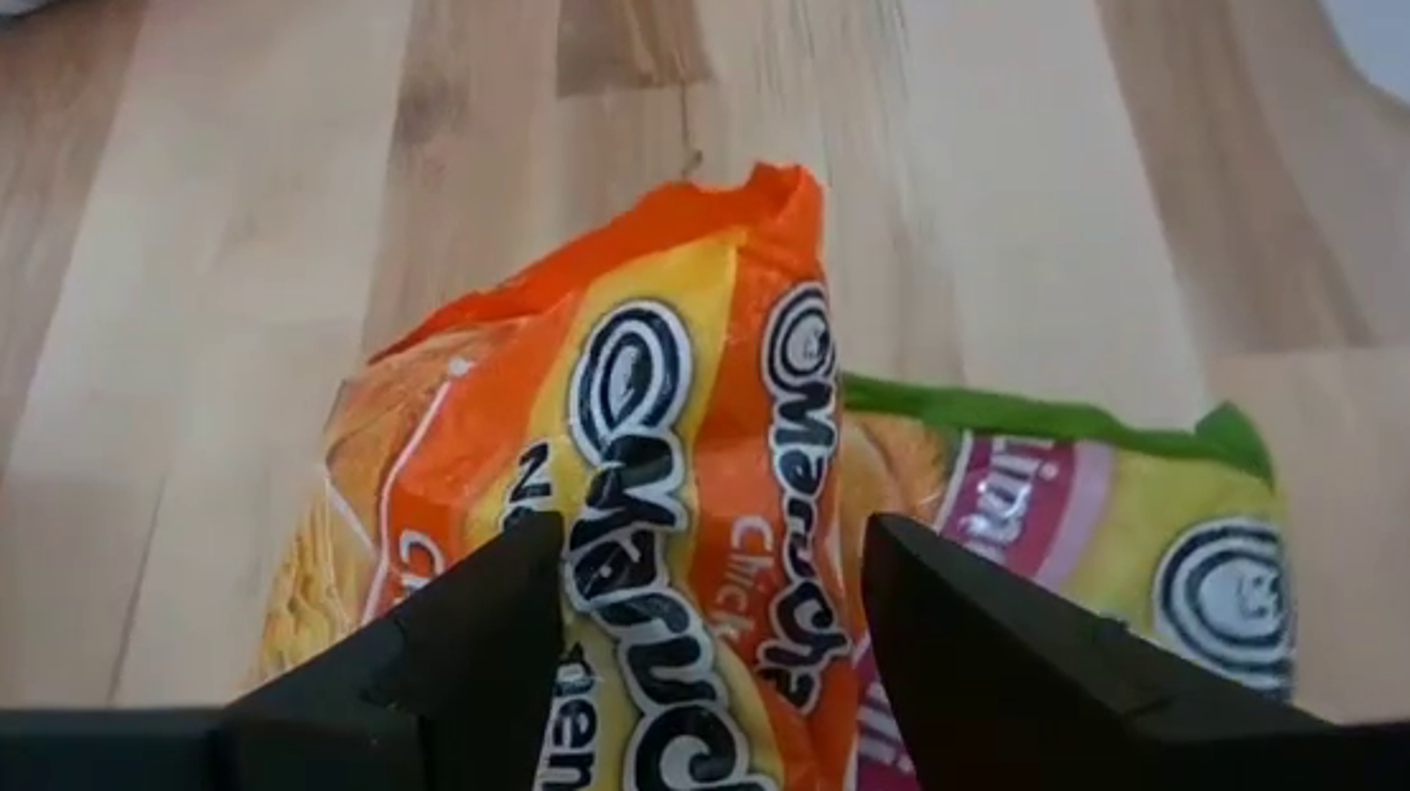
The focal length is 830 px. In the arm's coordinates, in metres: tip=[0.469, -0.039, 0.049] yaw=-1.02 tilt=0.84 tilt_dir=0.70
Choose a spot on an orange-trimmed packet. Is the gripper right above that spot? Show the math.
Orange-trimmed packet: pixel (609, 558)
Going straight down, the gripper lands at: (723, 548)
Gap right in the picture: about -0.014 m
Gap up in the picture: about -0.003 m
Picture right, in the arm's axes = (cos(yaw), sin(yaw)) = (cos(-1.02), sin(-1.02)) = (0.523, -0.852)
Picture up, in the arm's axes = (-sin(yaw), cos(yaw)) = (0.852, 0.523)
Move = gap right * picture right + gap up * picture up = -0.014 * (0.523, -0.852) + (-0.003) * (0.852, 0.523) = (-0.010, 0.010) m
Goal = tip + move = (0.469, -0.039) + (-0.010, 0.010) = (0.459, -0.029) m
Distance to move = sqrt((-0.010)^2 + 0.010^2) = 0.014 m
Lined up (within 0.02 m)? 0.014 < 0.02, so yes
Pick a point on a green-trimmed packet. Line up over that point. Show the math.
Green-trimmed packet: pixel (1090, 545)
Going straight down, the gripper lands at: (723, 548)
Gap right in the picture: about 0.053 m
Gap up in the picture: about 0.004 m
Picture right, in the arm's axes = (cos(yaw), sin(yaw)) = (cos(-1.02), sin(-1.02)) = (0.523, -0.852)
Picture up, in the arm's axes = (-sin(yaw), cos(yaw)) = (0.852, 0.523)
Move = gap right * picture right + gap up * picture up = 0.053 * (0.523, -0.852) + 0.004 * (0.852, 0.523) = (0.031, -0.043) m
Goal = tip + move = (0.469, -0.039) + (0.031, -0.043) = (0.500, -0.082) m
Distance to move = sqrt(0.031^2 + (-0.043)^2) = 0.053 m
Lined up before the move (within 0.02 m)? 0.053 >= 0.02, so no
